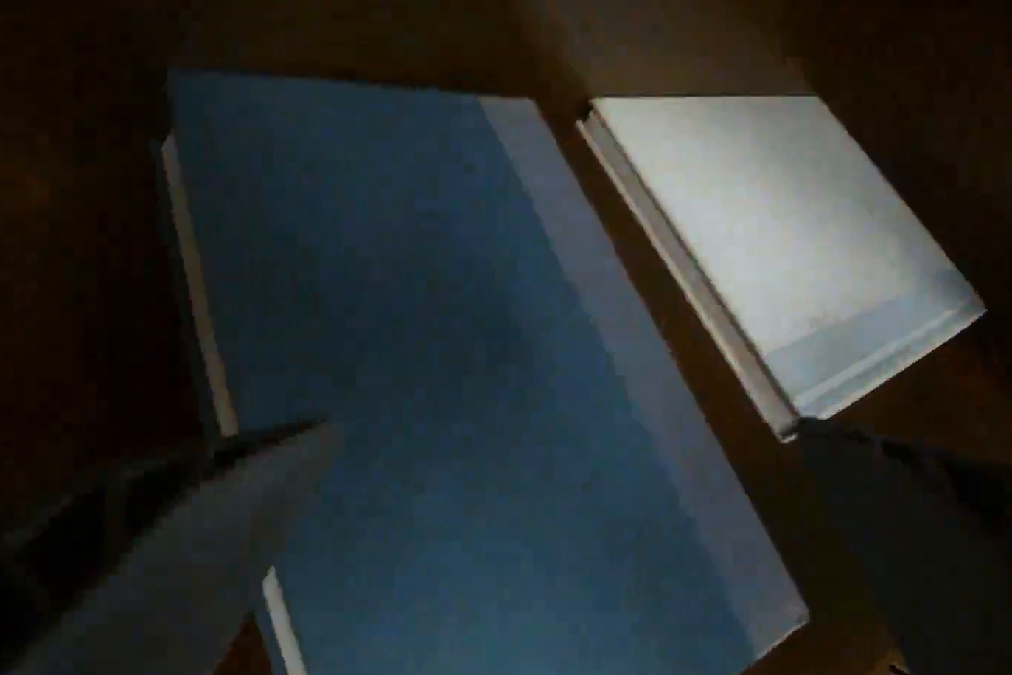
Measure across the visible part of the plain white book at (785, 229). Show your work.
True span ≈ 18.5 cm
Edges: (696, 96), (886, 381)
Span in the image = √((886 - 696)² + (381 - 96)²) = 343 px
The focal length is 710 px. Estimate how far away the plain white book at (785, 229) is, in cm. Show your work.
Depth = focal length × true span / span in the image = 710 × 18.5 / 343 = 38.3 cm
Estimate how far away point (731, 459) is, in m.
0.29
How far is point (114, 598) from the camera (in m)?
0.06
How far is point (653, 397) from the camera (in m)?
0.25
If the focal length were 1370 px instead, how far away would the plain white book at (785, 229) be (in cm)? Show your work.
Depth = focal length × true span / span in the image = 1370 × 18.5 / 343 = 73.9 cm
